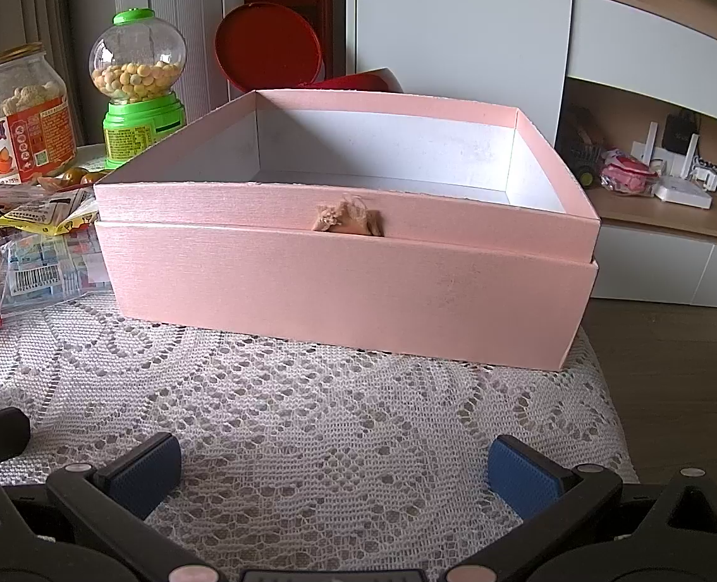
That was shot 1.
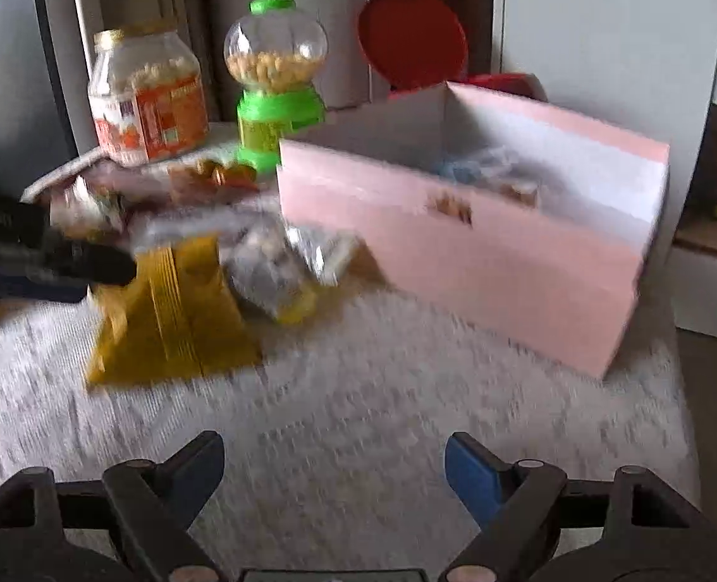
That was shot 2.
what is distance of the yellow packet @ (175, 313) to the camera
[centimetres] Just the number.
20.5
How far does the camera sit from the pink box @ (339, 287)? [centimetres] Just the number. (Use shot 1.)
17.6
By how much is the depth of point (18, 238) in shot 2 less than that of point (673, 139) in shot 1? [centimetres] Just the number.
105.4
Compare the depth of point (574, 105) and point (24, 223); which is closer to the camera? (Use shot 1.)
point (24, 223)
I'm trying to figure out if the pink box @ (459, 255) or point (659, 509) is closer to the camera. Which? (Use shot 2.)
point (659, 509)
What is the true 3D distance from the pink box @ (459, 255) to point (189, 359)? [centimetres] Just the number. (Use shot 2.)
13.1
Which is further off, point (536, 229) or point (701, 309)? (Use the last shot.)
point (701, 309)
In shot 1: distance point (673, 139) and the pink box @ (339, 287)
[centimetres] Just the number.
150.0
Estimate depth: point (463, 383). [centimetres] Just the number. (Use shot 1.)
17.7
